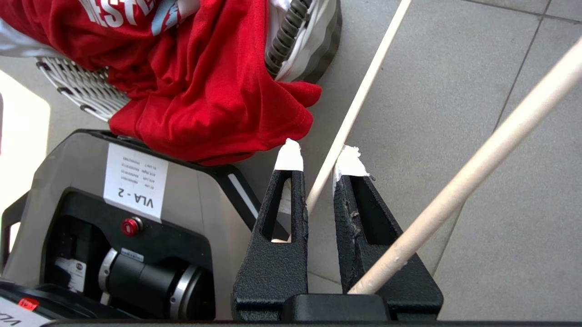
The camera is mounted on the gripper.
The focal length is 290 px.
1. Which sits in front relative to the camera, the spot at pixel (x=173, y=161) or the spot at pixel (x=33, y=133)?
the spot at pixel (x=173, y=161)
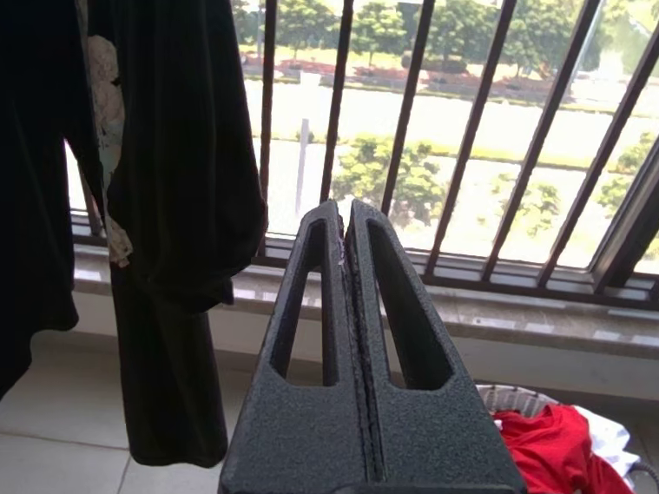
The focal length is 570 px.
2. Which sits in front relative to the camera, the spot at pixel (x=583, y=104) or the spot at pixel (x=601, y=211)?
the spot at pixel (x=583, y=104)
